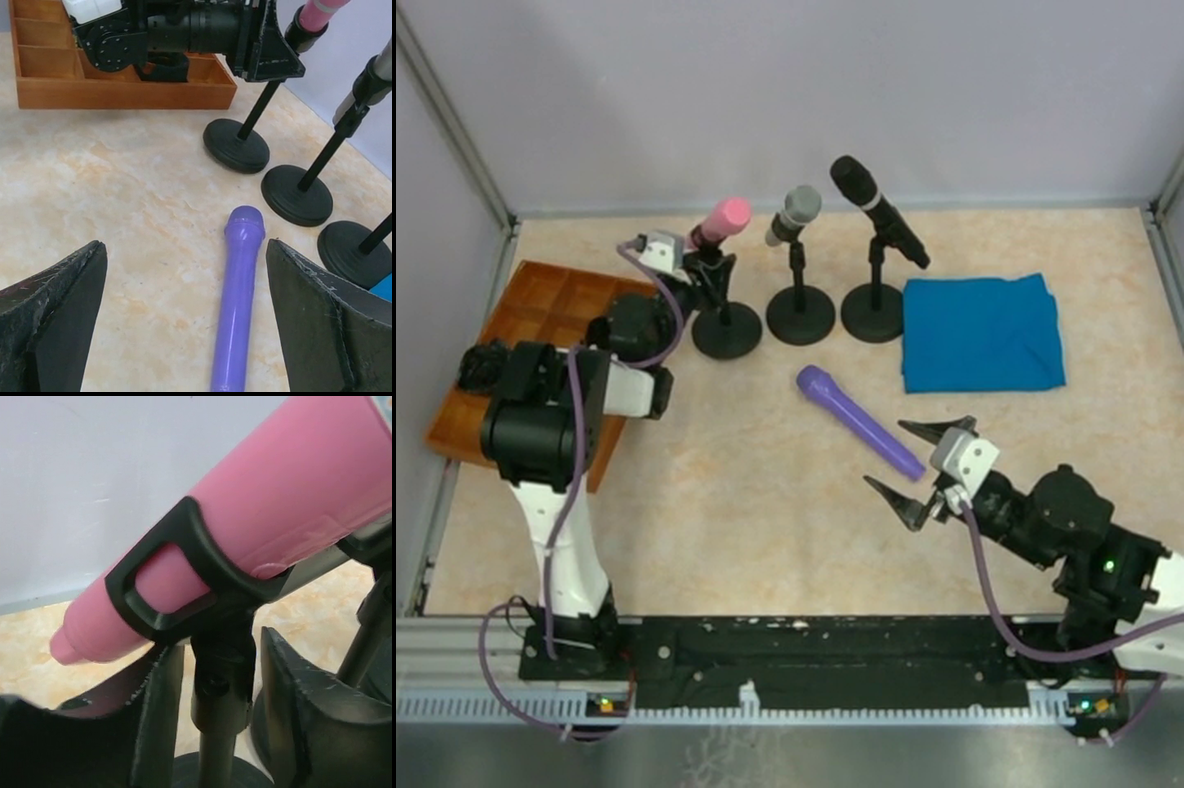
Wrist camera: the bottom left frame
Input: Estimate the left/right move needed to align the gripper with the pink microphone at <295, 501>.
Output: Right by 1.6 cm
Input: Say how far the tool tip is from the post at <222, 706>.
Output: 3.3 cm
